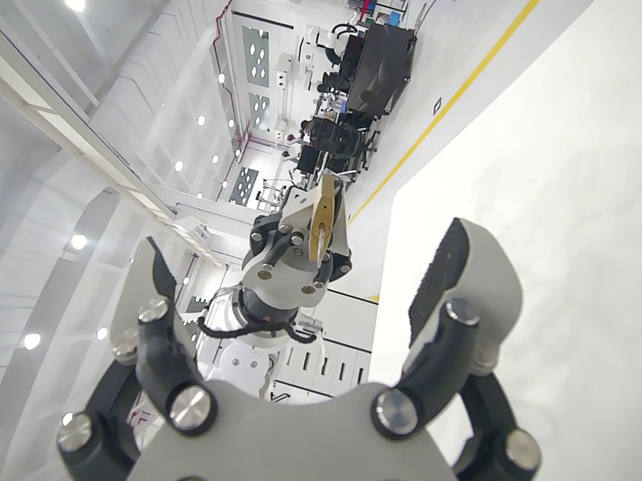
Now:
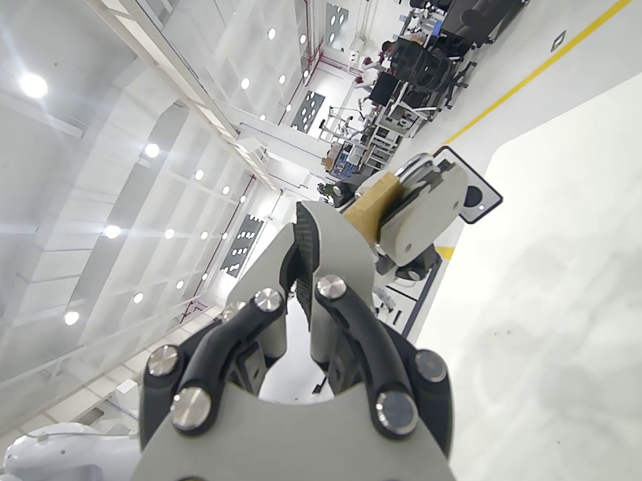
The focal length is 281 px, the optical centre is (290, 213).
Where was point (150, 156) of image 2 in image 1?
[77, 248]
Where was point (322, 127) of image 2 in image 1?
[258, 198]
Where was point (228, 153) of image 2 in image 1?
[165, 235]
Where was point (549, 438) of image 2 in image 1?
hidden
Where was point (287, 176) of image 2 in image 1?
[231, 250]
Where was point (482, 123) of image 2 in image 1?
[394, 179]
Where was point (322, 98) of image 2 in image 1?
[255, 172]
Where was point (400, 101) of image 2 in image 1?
[324, 168]
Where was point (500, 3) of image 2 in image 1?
[386, 84]
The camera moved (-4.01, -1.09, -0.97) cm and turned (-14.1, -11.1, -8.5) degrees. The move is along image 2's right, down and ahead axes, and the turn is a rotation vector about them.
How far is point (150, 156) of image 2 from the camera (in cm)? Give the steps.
Same point in image 1: (77, 248)
Lens distortion: too large to triangulate
Depth ≈ 481.9 cm
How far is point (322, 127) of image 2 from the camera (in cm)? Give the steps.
Same point in image 1: (258, 198)
Lens distortion: small
Corrected for the turn = (258, 198) rotated by (14.1, 11.1, 8.5) degrees = (321, 126)
Shift in x = 321 - 322 = -1 px, too small to triangulate
Depth ≈ 692.3 cm
